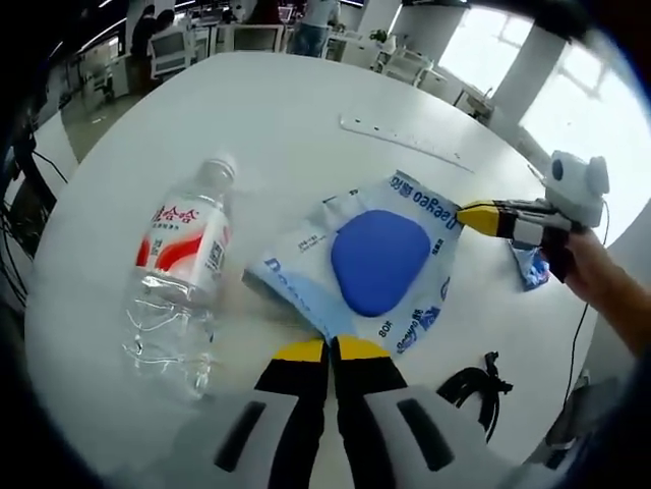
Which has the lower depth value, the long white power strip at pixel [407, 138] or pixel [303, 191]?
pixel [303, 191]
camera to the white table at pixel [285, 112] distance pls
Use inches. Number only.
11.1
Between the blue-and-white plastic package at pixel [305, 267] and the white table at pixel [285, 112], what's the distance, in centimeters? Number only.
26.6
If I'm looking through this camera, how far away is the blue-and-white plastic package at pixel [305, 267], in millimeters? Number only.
134
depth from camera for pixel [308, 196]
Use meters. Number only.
0.202
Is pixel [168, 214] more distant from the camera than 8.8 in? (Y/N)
N
